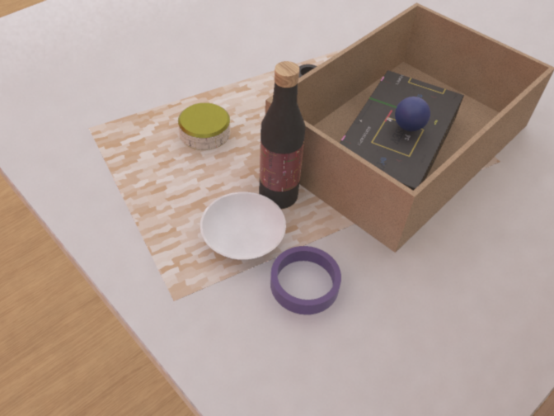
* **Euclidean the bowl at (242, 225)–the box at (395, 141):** 10.5 in.
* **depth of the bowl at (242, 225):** 32.6 in.
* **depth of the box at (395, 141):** 34.6 in.
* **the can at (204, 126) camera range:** 36.0 in.
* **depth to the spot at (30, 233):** 64.5 in.
